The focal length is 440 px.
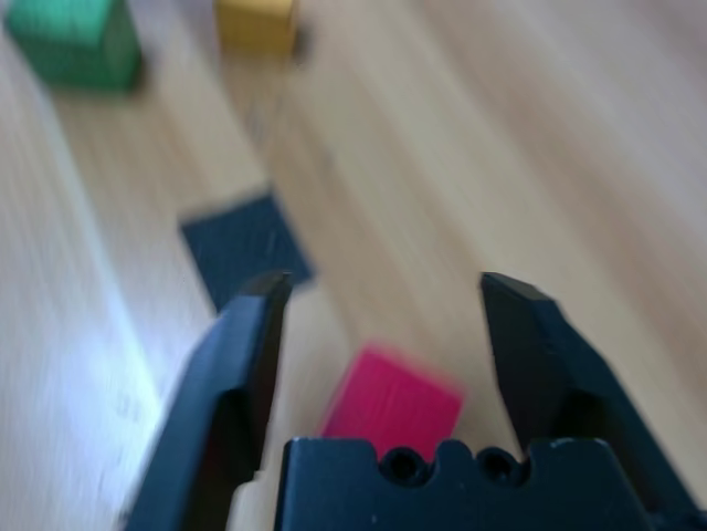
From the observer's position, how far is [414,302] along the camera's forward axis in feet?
0.661

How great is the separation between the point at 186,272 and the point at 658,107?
12.25 inches

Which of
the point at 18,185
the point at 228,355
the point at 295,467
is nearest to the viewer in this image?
the point at 295,467

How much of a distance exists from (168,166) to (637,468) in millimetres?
215

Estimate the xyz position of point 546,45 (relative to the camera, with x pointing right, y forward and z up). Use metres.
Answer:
(0.138, 0.297, 0.150)

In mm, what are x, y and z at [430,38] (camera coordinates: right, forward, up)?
(55, 286, 149)

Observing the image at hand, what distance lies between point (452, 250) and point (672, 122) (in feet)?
0.628

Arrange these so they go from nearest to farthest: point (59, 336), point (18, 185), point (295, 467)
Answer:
point (295, 467) → point (59, 336) → point (18, 185)

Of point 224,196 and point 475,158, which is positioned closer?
point 224,196

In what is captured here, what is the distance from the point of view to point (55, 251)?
187 mm

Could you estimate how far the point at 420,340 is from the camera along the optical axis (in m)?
0.194

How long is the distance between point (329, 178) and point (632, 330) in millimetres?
168

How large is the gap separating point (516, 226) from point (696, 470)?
0.132 meters

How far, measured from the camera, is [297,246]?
205 millimetres

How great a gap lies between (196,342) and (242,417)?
10.7 centimetres

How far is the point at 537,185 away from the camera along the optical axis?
0.242m

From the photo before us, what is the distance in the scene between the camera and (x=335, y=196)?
0.725 ft

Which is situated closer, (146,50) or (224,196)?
(224,196)

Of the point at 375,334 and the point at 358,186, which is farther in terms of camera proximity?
the point at 358,186

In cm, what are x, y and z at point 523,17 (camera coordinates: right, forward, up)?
(12.6, 30.8, 17.6)

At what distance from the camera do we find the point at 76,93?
0.223 m

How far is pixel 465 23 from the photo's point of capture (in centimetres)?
29.7

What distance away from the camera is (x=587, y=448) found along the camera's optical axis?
6.2cm
